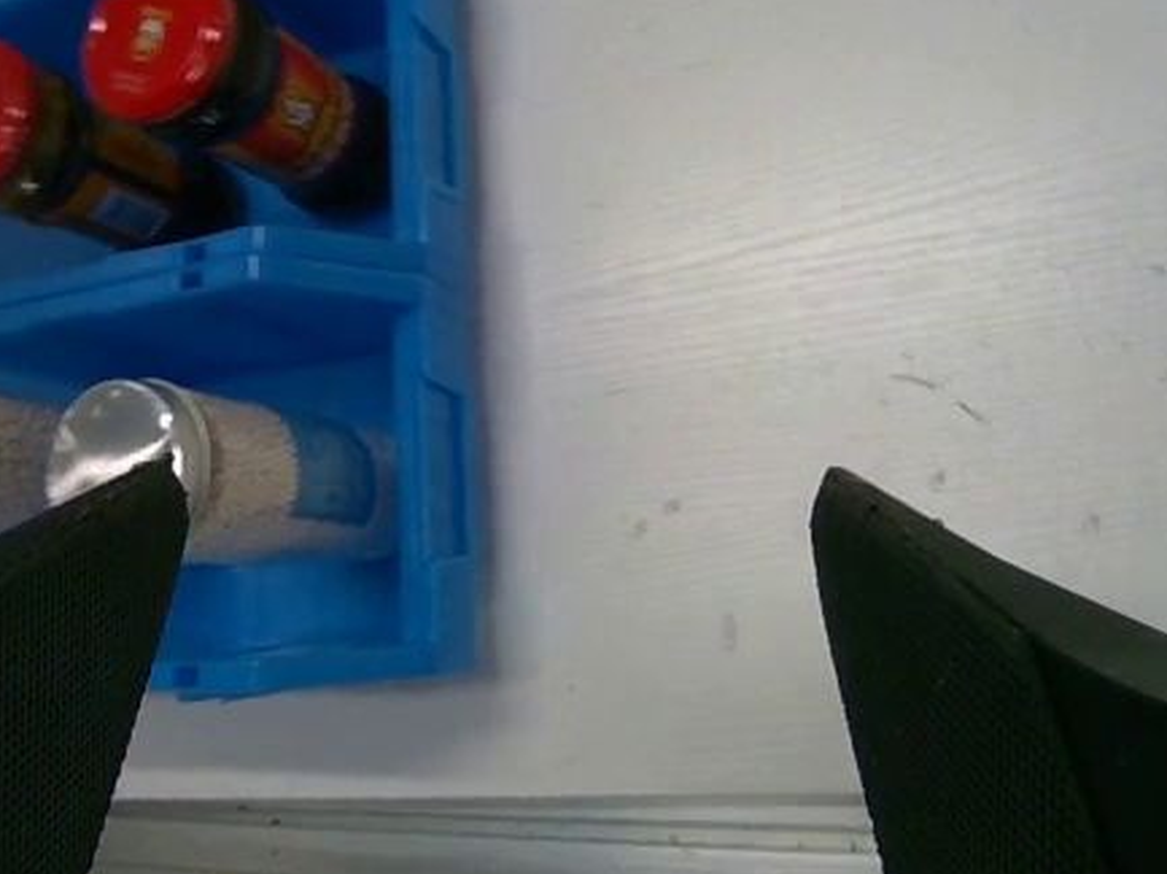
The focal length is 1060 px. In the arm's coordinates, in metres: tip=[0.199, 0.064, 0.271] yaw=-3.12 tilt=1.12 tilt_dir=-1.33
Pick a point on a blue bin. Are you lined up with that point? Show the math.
Blue bin: at (303, 314)
Spot straight below the gripper: (822, 545)
Offset right in the picture ≈ -0.185 m
Offset up in the picture ≈ 0.088 m
Picture right, in the arm's axes = (cos(yaw), sin(yaw)) = (cos(-3.12), sin(-3.12)) = (-1.000, -0.022)
Picture up, in the arm's axes = (-sin(yaw), cos(yaw)) = (0.022, -1.000)
Move = offset right × picture right + offset up × picture up = -0.185 × (-1.000, -0.022) + 0.088 × (0.022, -1.000) = (0.187, -0.084) m
Goal = tip + move = (0.199, 0.064) + (0.187, -0.084) = (0.386, -0.020) m
Distance to move = √(0.187² + (-0.084)²) = 0.205 m
Lined up (within 0.02 m)? 0.205 ≥ 0.02, so no
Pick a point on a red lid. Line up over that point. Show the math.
Red lid: at (165, 25)
Spot straight below the gripper: (822, 545)
Offset right in the picture ≈ -0.200 m
Offset up in the picture ≈ 0.181 m
Picture right, in the arm's axes = (cos(yaw), sin(yaw)) = (cos(-3.12), sin(-3.12)) = (-1.000, -0.022)
Picture up, in the arm's axes = (-sin(yaw), cos(yaw)) = (0.022, -1.000)
Move = offset right × picture right + offset up × picture up = -0.200 × (-1.000, -0.022) + 0.181 × (0.022, -1.000) = (0.204, -0.177) m
Goal = tip + move = (0.199, 0.064) + (0.204, -0.177) = (0.403, -0.113) m
Distance to move = √(0.204² + (-0.177)²) = 0.270 m
Lined up before moving (within 0.02 m)? 0.270 ≥ 0.02, so no
